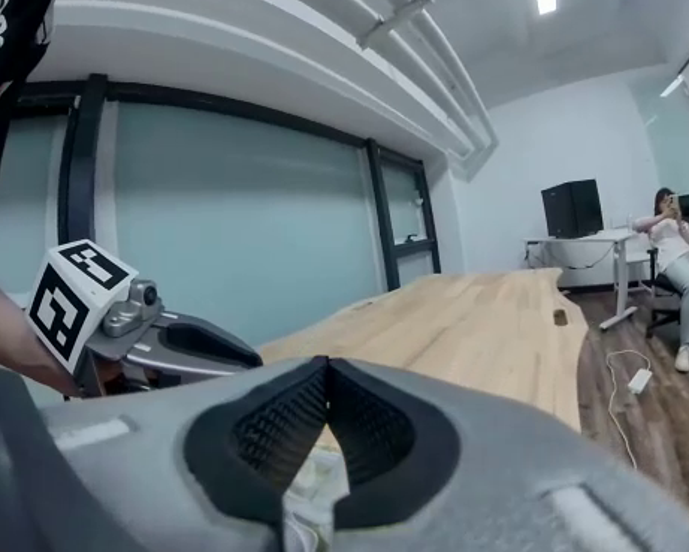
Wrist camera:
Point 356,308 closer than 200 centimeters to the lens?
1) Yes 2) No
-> 1
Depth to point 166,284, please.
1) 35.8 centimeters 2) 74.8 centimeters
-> 2
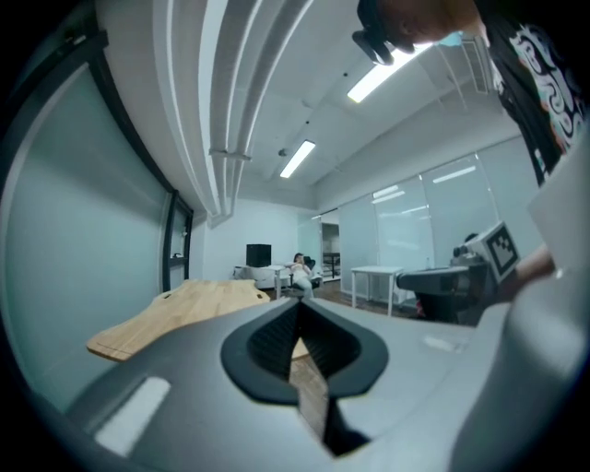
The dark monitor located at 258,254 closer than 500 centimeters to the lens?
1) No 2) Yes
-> 2
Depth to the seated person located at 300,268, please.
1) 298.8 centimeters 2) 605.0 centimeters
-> 1
